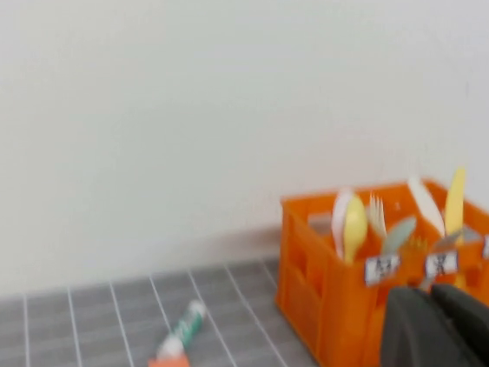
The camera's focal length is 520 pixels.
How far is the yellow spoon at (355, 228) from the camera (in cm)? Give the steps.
Actual size ≈ 2.3 cm
Endpoints: (344, 228), (367, 230)
Size in pixels = √((367 − 344)² + (230 − 228)²) = 23 px
Depth = focal length × actual size ÷ size in pixels = 520 × 2.3 ÷ 23 = 52.0 cm
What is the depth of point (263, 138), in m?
0.65
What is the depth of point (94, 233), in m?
0.64
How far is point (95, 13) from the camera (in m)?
0.54
